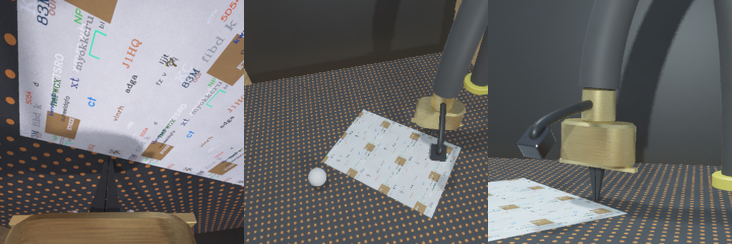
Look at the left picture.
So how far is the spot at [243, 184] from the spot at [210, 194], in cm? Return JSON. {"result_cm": 4.4}
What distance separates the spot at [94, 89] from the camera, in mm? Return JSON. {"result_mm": 93}
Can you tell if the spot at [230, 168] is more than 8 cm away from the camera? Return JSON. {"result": true}
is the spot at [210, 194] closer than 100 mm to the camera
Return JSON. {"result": false}
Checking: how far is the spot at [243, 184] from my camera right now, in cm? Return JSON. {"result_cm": 19.0}
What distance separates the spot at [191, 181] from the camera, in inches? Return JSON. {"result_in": 7.0}
